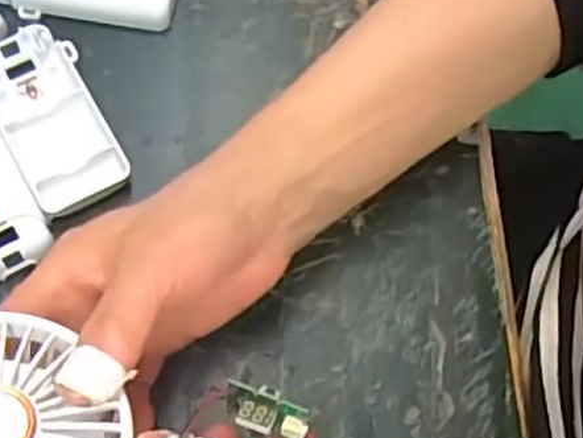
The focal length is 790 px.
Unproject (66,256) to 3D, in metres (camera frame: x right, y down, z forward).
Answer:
(-0.081, 0.013, 0.279)

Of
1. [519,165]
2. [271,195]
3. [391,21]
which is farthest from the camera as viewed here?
[519,165]

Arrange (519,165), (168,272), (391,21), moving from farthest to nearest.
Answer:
(519,165) → (391,21) → (168,272)

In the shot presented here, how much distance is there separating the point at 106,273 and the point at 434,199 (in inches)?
6.68

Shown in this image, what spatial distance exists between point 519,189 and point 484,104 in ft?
0.80

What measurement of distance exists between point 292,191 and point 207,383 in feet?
0.33

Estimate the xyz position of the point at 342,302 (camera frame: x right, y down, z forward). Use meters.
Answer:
(0.023, 0.038, 0.356)

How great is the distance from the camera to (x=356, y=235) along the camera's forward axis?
367 millimetres

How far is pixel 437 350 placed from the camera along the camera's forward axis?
34.9 cm

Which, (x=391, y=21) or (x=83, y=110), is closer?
(x=391, y=21)

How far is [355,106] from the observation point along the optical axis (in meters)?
0.30

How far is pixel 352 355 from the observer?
1.142 feet

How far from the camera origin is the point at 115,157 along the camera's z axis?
36.3 centimetres

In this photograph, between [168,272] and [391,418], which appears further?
[391,418]

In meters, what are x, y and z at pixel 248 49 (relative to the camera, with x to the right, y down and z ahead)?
(-0.022, -0.084, 0.405)

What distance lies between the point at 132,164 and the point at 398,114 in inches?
5.24

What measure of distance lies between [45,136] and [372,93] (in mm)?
158

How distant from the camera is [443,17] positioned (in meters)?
0.31

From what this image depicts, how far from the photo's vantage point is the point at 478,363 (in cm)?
34.8

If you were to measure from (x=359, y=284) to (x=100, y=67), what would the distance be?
16.8cm

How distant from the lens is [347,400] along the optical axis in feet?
1.11

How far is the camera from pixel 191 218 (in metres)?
0.26

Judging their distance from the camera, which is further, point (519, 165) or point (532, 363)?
point (519, 165)
